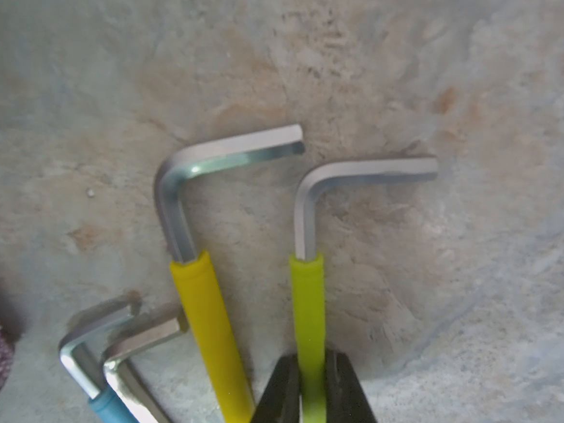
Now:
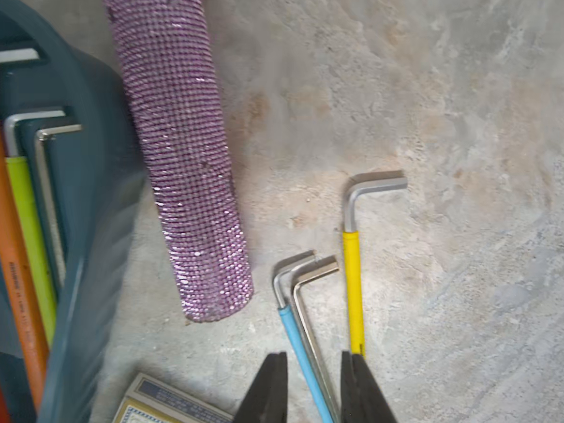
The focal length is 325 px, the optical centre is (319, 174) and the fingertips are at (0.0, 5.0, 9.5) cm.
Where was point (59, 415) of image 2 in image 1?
out of view
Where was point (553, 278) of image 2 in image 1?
out of view
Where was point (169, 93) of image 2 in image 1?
out of view
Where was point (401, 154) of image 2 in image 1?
[288, 61]
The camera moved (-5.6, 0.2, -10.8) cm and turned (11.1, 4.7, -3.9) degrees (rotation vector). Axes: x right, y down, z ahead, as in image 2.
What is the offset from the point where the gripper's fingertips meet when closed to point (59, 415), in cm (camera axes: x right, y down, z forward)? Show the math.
In image 1: out of view, so can't triangulate
Depth by eye ≈ 12.9 cm
Right of the camera ≈ -10.4 cm
Down from the camera ≈ 9.0 cm
From the fingertips = (right, down, depth) - fingertips = (-10.4, 9.0, 12.9) - (0.0, 5.0, 9.5) = (-10.4, 4.0, 3.4) cm
Between the fingers? no
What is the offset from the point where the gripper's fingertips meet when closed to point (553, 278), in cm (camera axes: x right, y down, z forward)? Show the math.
In image 1: out of view, so can't triangulate
Depth by eye ≈ 19.1 cm
Right of the camera ≈ 13.8 cm
Down from the camera ≈ 5.7 cm
From the fingertips = (right, down, depth) - fingertips = (13.8, 5.7, 19.1) - (0.0, 5.0, 9.5) = (13.8, 0.7, 9.6) cm
Between the fingers? no
